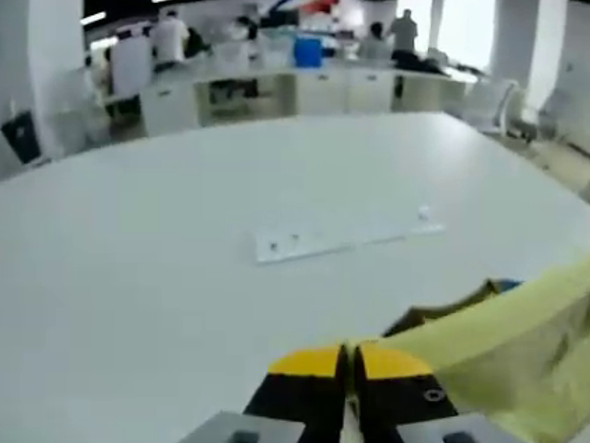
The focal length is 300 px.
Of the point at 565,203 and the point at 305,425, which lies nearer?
the point at 305,425

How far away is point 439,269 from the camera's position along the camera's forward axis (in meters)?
0.337

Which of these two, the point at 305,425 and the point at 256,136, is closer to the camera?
the point at 305,425

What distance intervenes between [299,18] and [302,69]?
13.712ft

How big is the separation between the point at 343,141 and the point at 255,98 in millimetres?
4049

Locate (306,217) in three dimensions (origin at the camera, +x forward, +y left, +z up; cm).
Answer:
(44.3, -1.8, 0.6)

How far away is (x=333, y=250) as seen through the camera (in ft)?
1.242

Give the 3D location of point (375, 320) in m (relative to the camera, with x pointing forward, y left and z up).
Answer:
(0.286, -0.080, -0.103)

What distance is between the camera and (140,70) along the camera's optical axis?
1707 mm

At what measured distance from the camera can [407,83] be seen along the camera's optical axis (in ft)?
9.520

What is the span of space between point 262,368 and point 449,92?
9.876ft

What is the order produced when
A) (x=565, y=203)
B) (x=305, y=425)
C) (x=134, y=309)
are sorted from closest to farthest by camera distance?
(x=305, y=425) < (x=134, y=309) < (x=565, y=203)

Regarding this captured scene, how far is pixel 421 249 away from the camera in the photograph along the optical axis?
1.215 feet

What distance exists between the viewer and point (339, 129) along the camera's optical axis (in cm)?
78.0

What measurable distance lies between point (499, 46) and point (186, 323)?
492.7 centimetres

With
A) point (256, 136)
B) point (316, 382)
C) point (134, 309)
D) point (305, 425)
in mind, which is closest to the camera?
point (305, 425)

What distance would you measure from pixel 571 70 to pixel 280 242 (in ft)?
16.640

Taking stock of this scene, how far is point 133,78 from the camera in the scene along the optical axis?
1.725 meters

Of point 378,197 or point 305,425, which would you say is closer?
point 305,425

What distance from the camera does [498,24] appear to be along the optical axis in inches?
114.89

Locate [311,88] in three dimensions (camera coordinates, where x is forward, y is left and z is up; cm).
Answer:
(203.7, -9.2, 97.5)

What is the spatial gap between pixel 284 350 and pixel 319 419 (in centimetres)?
21.2

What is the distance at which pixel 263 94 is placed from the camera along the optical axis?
14.212 feet
